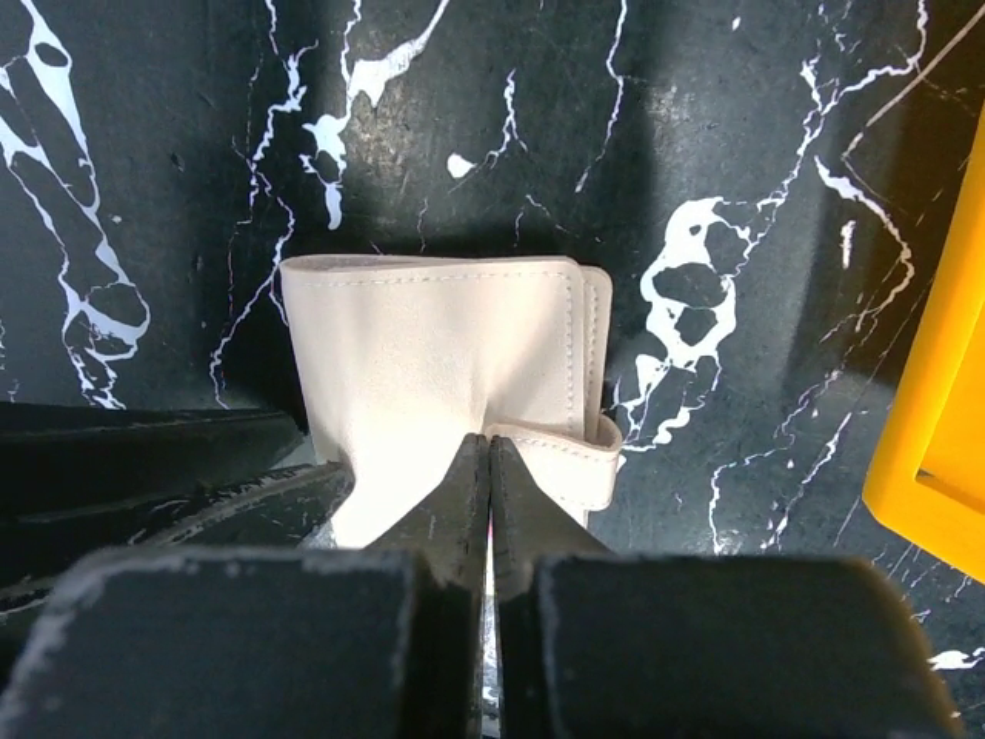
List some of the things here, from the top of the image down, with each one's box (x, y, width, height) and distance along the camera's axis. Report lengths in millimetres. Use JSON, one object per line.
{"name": "yellow plastic tray", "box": [863, 115, 122, 467], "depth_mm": 124}
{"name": "beige leather wallet", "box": [280, 256, 342, 291], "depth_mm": 150}

